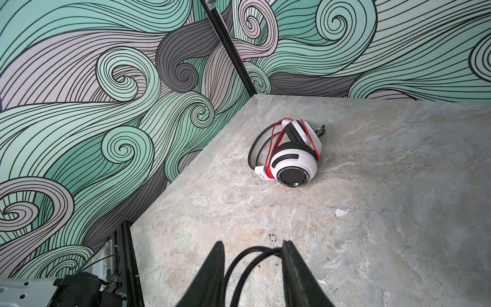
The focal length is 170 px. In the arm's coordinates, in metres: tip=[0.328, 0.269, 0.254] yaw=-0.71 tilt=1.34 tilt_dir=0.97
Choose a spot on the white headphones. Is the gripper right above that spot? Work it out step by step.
White headphones: at (291, 159)
Spot straight below the gripper: below the picture
Offset right in the picture ≈ 0.014 m
Offset up in the picture ≈ 0.207 m
Picture right, in the arm's axes = (cos(yaw), sin(yaw)) = (cos(-0.71), sin(-0.71)) = (0.758, -0.652)
Picture up, in the arm's axes = (-sin(yaw), cos(yaw)) = (0.652, 0.758)
Move = offset right × picture right + offset up × picture up = 0.014 × (0.758, -0.652) + 0.207 × (0.652, 0.758) = (0.146, 0.148) m
Target = tip + move = (0.328, 0.269) + (0.146, 0.148) = (0.474, 0.417) m
Distance to move = √(0.146² + 0.148²) = 0.208 m
Lined up (within 0.02 m)? 0.208 ≥ 0.02, so no
